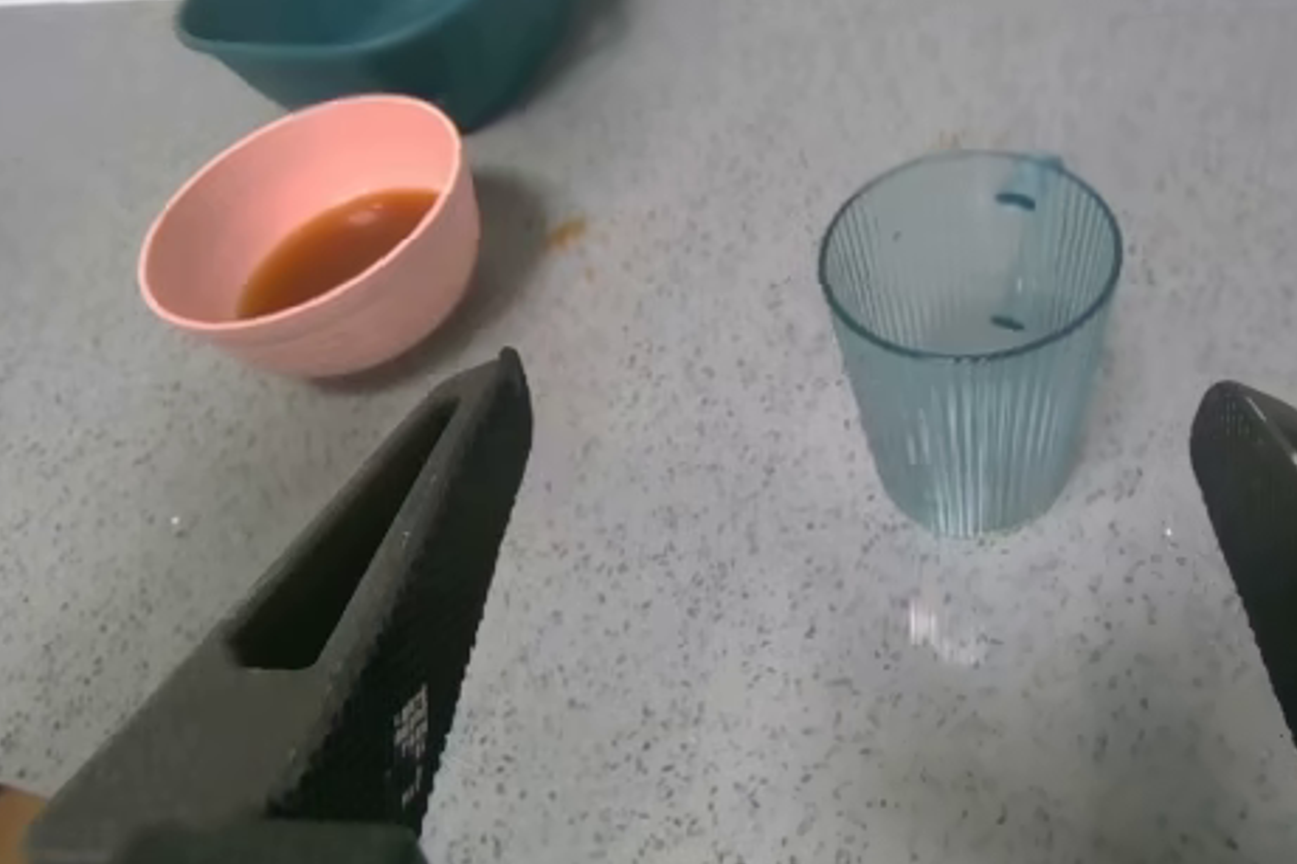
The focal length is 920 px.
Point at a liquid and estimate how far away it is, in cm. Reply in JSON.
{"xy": [347, 237], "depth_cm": 45.3}
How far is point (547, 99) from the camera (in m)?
0.54
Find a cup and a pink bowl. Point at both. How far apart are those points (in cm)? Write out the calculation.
Cup: pixel (972, 243), depth ~ 30.9 cm
Pink bowl: pixel (367, 144), depth ~ 44.6 cm
Difference across the image ~ 27.9 cm
Depth difference = 44.6 - 30.9 = 13.7 cm
Straight-line distance = sqrt(difference across the image**2 + depth difference**2) = sqrt(27.9**2 + 13.7**2) = 31.1 cm
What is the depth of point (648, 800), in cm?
28.9
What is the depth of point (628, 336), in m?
0.41
